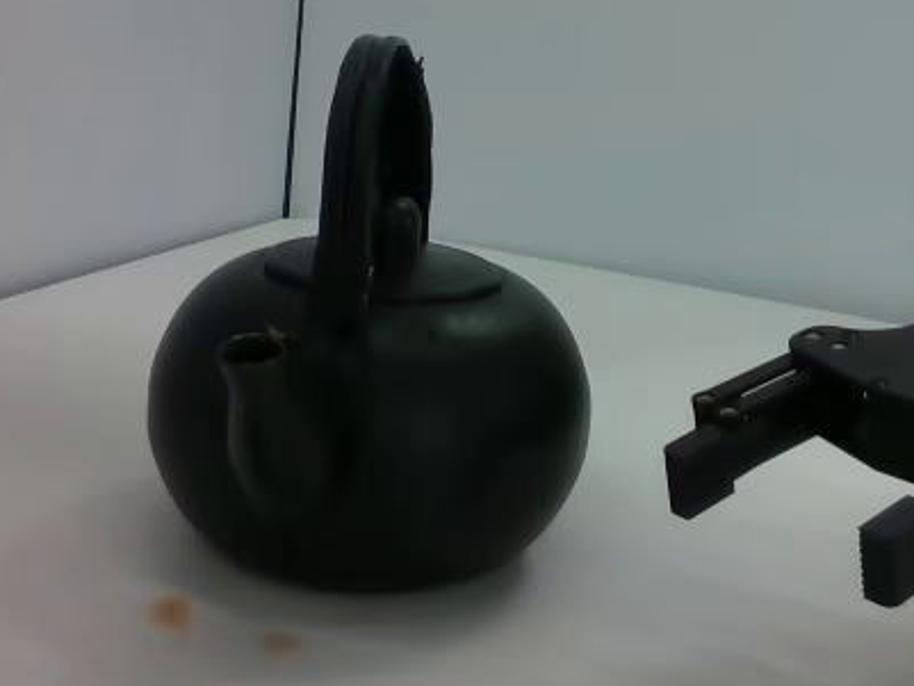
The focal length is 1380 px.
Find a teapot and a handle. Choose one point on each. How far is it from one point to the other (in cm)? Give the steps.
Teapot: pixel (370, 402), depth ≈ 37.0 cm
Handle: pixel (381, 128), depth ≈ 39.8 cm
Gap across the image ≈ 7.5 cm
Depth gap = 39.8 − 37.0 = 2.8 cm
Straight-line distance = √(gap across the image² + depth gap²) = √(7.5² + 2.8²) = 8.0 cm
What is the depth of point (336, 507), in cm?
37.2
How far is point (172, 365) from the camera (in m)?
0.41
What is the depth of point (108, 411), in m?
0.54
